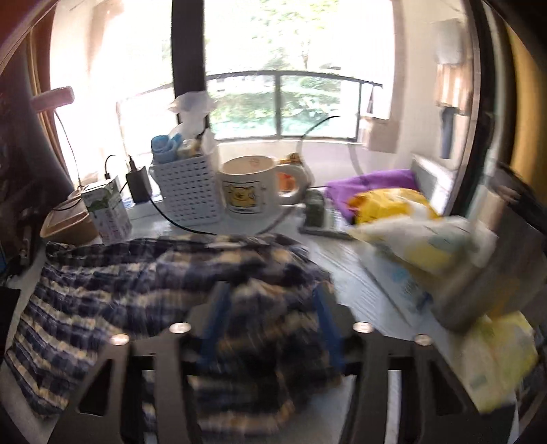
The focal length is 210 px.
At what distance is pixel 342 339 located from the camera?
6.8 centimetres

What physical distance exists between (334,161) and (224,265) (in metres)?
1.935

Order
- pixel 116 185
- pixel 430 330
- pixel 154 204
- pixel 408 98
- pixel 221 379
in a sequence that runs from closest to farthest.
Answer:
pixel 221 379 < pixel 430 330 < pixel 116 185 < pixel 154 204 < pixel 408 98

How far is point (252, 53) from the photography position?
127.7 centimetres

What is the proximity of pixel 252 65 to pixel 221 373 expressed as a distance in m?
1.952

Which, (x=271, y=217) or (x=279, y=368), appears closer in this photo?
(x=279, y=368)

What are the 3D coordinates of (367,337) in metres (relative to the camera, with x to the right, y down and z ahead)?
(0.037, 0.040, 0.068)

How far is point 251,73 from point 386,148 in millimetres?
1407

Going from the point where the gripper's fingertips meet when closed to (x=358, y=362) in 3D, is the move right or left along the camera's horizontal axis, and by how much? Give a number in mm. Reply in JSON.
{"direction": "right", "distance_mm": 30}

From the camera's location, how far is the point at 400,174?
364 millimetres

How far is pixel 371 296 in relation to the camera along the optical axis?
0.208m

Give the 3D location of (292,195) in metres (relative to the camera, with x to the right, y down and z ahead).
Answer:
(0.035, -0.064, 0.343)

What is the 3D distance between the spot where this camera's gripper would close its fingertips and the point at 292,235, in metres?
0.179

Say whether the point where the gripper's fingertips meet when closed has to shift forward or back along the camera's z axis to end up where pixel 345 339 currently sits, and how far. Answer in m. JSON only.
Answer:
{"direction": "back", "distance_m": 0.061}

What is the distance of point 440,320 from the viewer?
159mm

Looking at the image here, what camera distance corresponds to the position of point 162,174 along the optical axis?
0.905 ft

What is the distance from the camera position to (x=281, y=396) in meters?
0.119

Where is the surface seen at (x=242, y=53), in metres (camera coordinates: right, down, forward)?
(-0.243, -1.507, 1.268)

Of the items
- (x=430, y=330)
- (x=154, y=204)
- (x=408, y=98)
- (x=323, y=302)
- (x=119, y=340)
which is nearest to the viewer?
(x=119, y=340)

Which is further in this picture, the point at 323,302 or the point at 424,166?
the point at 424,166

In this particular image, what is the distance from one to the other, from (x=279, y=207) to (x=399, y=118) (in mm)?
1931

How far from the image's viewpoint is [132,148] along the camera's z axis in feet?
5.403

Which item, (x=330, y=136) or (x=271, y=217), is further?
(x=330, y=136)

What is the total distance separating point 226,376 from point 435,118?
2052mm

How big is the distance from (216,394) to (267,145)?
6.364ft

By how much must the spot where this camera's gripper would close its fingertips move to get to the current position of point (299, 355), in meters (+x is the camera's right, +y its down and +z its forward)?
(0.019, 0.054, 0.007)

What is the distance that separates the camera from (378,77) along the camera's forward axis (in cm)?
137.2
